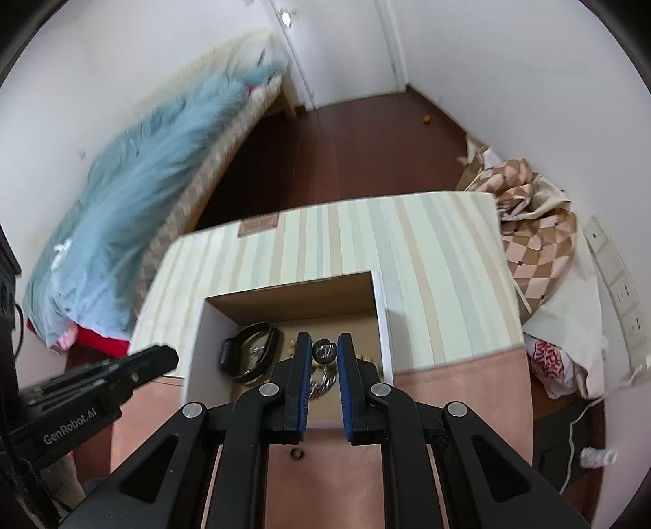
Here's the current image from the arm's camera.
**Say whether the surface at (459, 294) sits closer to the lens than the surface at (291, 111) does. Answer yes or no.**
Yes.

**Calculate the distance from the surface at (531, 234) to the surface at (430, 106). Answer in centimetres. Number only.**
142.7

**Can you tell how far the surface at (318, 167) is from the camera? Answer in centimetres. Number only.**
126.8

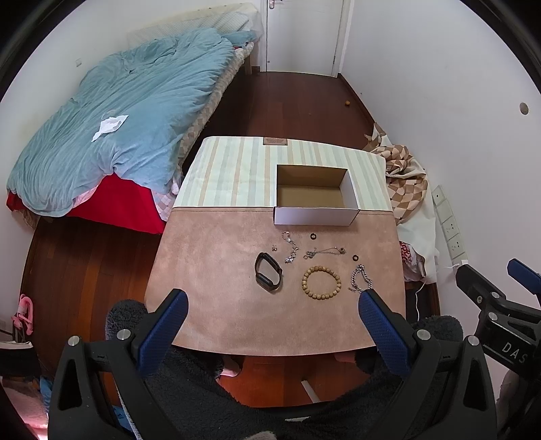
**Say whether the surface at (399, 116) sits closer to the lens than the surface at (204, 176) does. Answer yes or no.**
No.

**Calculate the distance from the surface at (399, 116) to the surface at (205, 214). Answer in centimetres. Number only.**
129.8

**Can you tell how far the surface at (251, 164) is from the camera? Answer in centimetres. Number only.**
54.9

